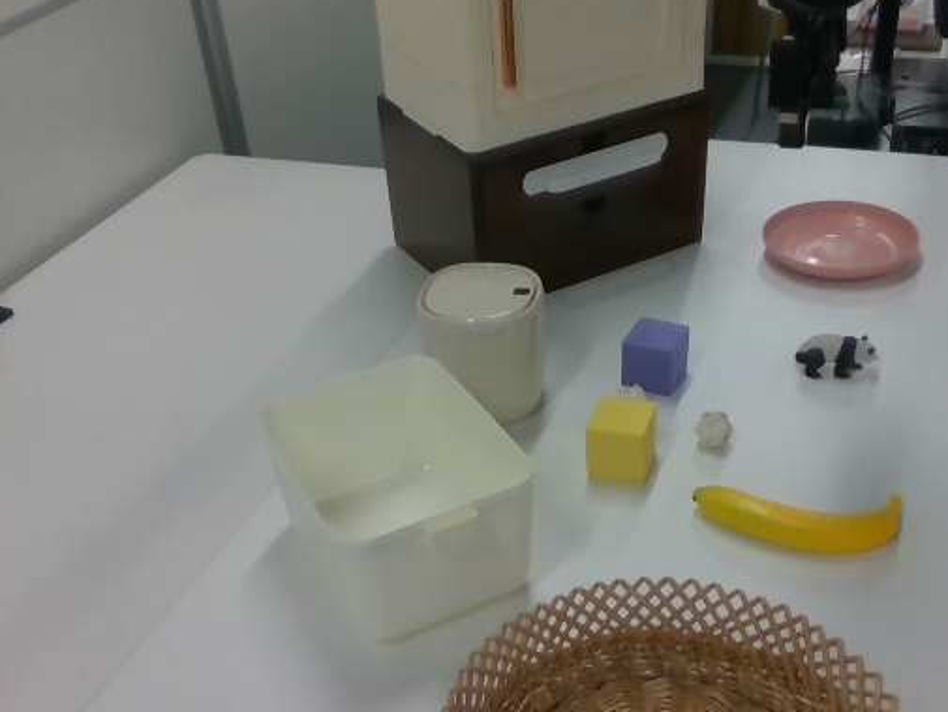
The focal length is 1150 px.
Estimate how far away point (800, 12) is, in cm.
96.1
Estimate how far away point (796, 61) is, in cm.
95.5
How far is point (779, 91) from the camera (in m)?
0.997
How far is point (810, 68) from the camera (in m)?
0.986
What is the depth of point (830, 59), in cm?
104.8
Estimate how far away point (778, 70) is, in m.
0.966
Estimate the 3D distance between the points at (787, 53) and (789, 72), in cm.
1.5
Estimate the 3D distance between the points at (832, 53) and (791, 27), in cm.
8.5
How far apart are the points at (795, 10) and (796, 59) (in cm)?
4.5
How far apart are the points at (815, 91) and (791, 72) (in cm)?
13.1
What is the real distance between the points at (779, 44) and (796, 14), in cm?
3.3
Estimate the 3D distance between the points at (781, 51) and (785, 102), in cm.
4.2
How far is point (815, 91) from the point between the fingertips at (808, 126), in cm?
4.7
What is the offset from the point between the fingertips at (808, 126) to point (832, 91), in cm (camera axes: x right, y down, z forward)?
2.7, -3.7, 1.4
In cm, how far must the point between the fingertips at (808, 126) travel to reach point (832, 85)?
5.0
